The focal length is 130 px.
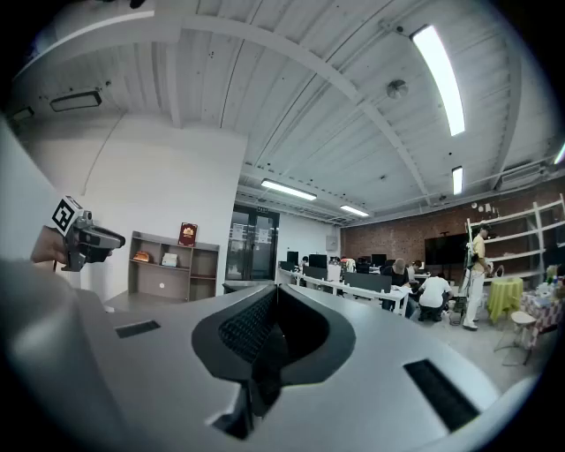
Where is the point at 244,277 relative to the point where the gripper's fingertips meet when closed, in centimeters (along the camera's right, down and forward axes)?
(-113.6, 172.5, 388.6)

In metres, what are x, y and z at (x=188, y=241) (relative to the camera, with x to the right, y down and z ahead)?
(-0.914, 0.196, 1.176)

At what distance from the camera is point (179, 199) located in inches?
48.29

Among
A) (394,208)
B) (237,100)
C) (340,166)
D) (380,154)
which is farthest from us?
(394,208)

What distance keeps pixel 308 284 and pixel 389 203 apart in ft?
11.426

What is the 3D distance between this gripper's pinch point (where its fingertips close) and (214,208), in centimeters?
149.5

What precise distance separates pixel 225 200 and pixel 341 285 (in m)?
2.314

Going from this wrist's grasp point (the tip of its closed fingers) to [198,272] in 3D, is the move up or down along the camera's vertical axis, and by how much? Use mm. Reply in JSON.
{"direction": "down", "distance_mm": 467}

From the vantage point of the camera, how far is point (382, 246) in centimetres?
388.4

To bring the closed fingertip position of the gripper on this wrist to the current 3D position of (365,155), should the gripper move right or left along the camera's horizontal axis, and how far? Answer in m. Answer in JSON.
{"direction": "right", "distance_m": 1.436}

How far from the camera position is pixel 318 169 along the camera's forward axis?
2.472 metres

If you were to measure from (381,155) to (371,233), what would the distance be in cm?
335.4

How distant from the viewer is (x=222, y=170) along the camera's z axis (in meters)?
1.505

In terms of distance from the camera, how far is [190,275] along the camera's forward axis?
1.075 meters

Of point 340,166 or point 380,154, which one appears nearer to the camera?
point 380,154

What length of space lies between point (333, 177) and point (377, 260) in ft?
10.924

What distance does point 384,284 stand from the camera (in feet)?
4.971

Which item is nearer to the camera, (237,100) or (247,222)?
(237,100)

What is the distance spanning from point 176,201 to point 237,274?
331.8 cm

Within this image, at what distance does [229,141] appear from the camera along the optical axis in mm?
1602

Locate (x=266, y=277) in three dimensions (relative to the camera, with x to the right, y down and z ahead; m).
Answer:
(-0.468, 1.883, 4.291)

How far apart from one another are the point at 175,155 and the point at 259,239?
11.513 ft

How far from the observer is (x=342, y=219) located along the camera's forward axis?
5.112m

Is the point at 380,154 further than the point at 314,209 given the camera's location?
No

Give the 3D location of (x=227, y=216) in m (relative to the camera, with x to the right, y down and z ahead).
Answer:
(-0.598, -0.058, 1.455)

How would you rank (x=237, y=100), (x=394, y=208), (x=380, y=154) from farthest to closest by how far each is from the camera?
(x=394, y=208), (x=380, y=154), (x=237, y=100)

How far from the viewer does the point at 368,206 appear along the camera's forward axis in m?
3.909
